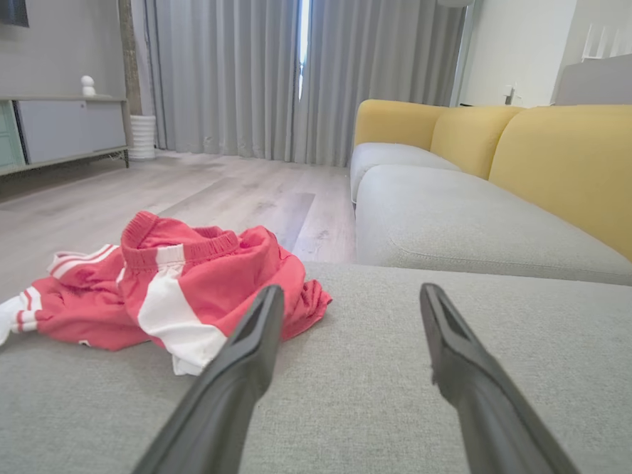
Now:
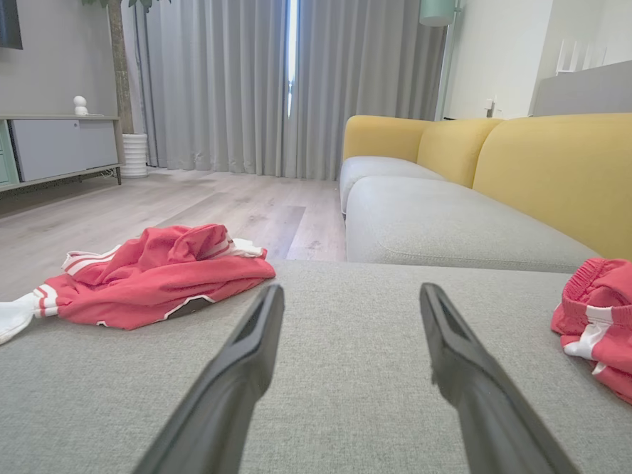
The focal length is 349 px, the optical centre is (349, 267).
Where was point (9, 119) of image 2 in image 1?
[14, 100]
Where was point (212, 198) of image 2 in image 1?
[220, 184]
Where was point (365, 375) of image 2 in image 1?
[379, 417]
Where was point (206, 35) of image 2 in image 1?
[215, 14]
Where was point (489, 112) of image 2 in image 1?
[508, 99]
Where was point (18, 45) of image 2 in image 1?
[23, 23]
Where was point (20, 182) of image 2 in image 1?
[26, 164]
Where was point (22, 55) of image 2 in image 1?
[28, 32]
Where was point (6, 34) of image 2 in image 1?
[14, 11]
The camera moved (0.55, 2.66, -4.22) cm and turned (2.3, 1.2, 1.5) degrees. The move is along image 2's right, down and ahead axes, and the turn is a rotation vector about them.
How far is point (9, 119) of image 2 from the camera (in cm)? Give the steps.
Match in image 1: (14, 100)
Lens distortion: too large to triangulate
Depth by eye ≈ 167.0 cm
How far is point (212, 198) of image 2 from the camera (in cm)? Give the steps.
Match in image 1: (220, 184)
Lens distortion: small
Corrected for the turn = (220, 184) rotated by (-2.3, -1.2, -1.5) degrees = (211, 202)
Parallax in y = 202 − 198 = 4 px, too small to triangulate
Depth by eye ≈ 251.0 cm
